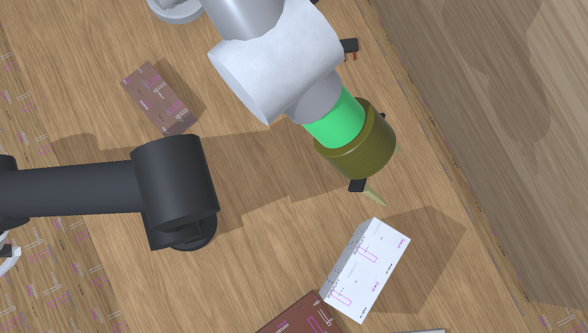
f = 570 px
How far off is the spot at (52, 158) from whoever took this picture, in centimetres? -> 192.3
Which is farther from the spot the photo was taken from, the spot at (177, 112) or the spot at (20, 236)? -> spot at (20, 236)
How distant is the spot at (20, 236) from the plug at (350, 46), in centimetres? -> 136.0
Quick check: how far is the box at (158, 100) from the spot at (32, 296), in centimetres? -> 116.6
